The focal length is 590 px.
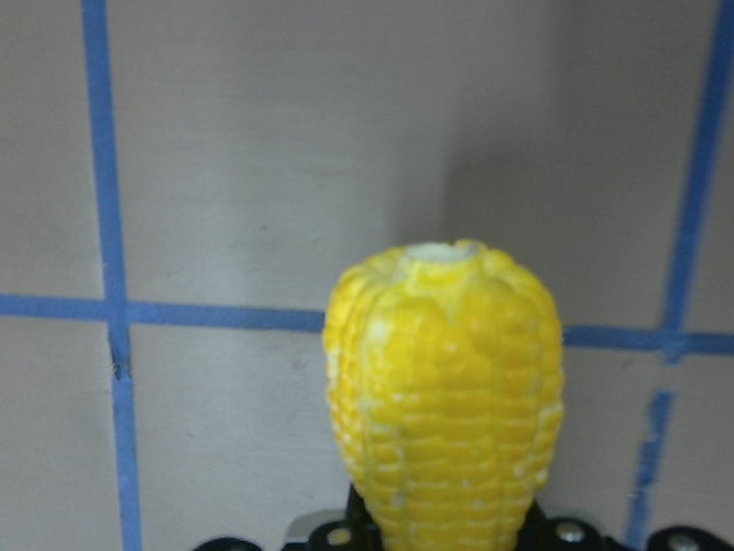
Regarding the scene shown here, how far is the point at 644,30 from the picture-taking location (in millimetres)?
221

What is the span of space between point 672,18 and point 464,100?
83 millimetres

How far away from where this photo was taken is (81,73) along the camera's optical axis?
0.810 ft

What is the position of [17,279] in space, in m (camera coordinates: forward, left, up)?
(0.274, 0.159, -0.002)

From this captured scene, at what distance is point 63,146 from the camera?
0.839 ft

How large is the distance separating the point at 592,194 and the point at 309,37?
13.0cm

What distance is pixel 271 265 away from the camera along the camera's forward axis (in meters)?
0.260

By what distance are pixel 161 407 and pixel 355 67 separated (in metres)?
0.179

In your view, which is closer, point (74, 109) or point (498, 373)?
point (498, 373)

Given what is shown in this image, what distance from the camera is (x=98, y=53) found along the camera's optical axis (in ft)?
0.801

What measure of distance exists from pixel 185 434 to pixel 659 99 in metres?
0.254

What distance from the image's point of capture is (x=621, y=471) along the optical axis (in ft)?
0.883

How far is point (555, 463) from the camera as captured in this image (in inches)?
10.67

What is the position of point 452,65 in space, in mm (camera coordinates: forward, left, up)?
(232, -34, 82)

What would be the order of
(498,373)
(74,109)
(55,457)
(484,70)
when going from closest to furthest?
(498,373) < (484,70) < (74,109) < (55,457)

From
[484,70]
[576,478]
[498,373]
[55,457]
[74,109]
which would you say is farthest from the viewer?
[55,457]

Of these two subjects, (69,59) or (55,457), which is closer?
(69,59)

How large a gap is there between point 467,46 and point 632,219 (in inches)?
3.80

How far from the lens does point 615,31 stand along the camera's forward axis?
0.729 feet

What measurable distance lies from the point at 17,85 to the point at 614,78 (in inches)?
9.59

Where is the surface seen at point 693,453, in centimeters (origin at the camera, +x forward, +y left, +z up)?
(26.4, -14.8, -8.0)

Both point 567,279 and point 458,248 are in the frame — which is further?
point 567,279

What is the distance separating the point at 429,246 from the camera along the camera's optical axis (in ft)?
0.449
